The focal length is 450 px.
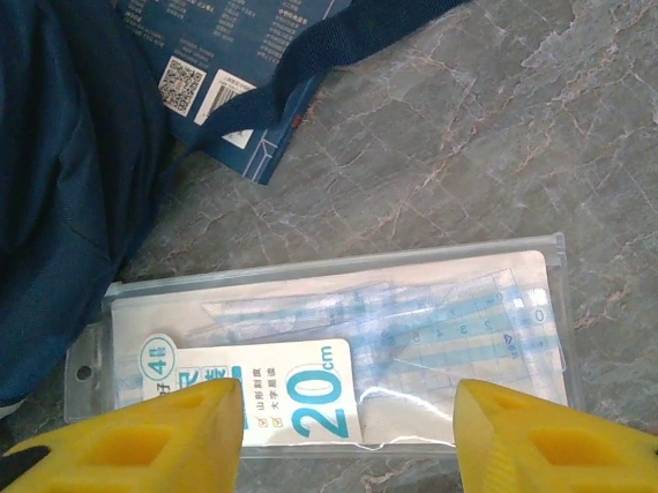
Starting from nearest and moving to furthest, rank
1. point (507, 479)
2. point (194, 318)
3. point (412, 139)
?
1. point (507, 479)
2. point (412, 139)
3. point (194, 318)

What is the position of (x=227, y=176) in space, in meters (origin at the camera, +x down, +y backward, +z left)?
(-0.036, -0.232, 0.052)

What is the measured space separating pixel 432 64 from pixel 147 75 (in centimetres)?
13.6

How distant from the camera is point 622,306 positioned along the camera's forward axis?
17.3 cm

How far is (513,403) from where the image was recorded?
0.257 ft

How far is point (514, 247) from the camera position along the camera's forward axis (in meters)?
0.187

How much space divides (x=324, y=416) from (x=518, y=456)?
0.148m

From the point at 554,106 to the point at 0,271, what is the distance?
9.55 inches

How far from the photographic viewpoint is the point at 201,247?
233 mm

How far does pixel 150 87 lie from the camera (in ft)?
0.710

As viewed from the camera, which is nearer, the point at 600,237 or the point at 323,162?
the point at 600,237

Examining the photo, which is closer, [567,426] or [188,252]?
[567,426]

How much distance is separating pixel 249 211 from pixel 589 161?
0.155 metres

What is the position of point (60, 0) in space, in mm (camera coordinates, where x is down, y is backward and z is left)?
(-105, -191, 114)

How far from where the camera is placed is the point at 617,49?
18.1 centimetres

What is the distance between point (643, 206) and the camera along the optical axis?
6.82 inches

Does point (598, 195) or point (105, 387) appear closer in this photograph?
point (598, 195)

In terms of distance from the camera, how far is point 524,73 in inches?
7.55

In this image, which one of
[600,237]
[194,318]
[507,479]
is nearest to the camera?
[507,479]

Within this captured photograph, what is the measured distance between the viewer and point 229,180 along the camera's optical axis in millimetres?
232

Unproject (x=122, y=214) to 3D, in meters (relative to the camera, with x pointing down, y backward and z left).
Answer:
(-0.014, -0.200, 0.090)

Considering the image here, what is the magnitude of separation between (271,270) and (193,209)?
55 mm

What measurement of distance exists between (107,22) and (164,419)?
7.82 inches
